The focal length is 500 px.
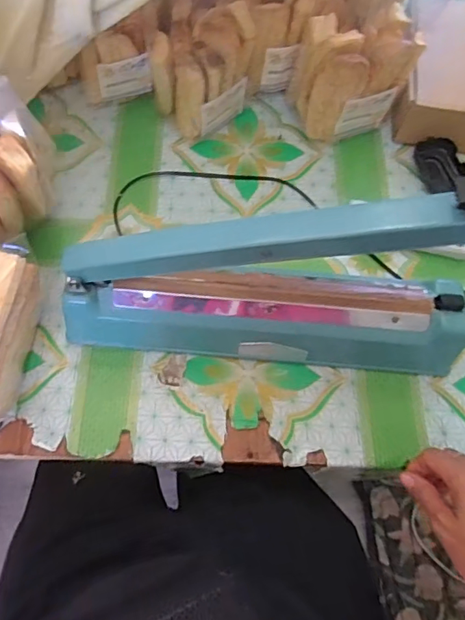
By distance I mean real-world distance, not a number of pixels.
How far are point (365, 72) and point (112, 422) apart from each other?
454 millimetres

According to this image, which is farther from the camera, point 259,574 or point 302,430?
point 302,430

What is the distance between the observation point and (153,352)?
53.6cm

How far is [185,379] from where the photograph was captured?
530 mm

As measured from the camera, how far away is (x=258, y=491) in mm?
562

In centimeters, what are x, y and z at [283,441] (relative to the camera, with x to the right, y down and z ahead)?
(4.8, 12.5, 51.3)

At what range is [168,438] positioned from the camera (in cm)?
50.6

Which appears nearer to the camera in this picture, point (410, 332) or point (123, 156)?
point (410, 332)

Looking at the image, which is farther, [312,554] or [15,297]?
[312,554]

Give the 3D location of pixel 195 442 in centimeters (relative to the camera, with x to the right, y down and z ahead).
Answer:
(-3.7, 12.6, 50.6)

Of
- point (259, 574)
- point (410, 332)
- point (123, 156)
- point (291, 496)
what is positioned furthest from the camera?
point (123, 156)

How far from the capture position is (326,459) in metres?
0.51

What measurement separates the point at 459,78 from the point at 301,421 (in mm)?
450

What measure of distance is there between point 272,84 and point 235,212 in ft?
0.61

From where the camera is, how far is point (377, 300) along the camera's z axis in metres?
0.49

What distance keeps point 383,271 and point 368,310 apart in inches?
4.49

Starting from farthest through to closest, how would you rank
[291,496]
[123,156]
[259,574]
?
[123,156] > [291,496] > [259,574]

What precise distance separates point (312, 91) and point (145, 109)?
0.733 ft

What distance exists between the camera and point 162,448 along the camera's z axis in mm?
503

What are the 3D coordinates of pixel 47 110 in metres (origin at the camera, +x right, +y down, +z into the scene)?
(-0.252, -0.271, 0.645)

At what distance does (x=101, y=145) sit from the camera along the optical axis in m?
0.63

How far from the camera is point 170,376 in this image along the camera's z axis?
528 millimetres

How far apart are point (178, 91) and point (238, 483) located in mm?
450
